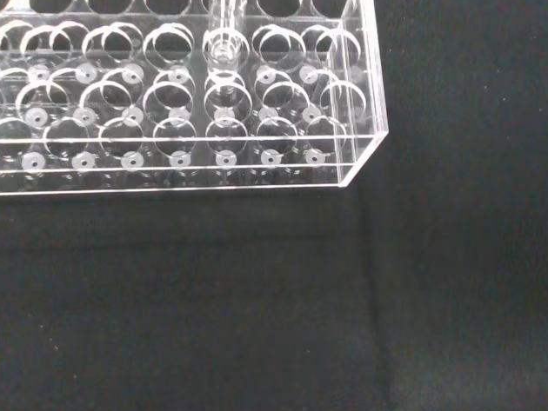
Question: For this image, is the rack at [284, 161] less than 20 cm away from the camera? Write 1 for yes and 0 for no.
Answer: 0

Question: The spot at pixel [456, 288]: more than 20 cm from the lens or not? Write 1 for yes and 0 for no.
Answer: 1

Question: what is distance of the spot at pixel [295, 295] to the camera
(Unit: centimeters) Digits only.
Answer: 26.9

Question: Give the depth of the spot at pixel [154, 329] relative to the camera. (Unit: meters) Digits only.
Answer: 0.258

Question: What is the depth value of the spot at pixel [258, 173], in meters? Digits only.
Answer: 0.282

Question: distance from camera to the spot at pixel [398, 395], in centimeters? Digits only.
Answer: 26.2

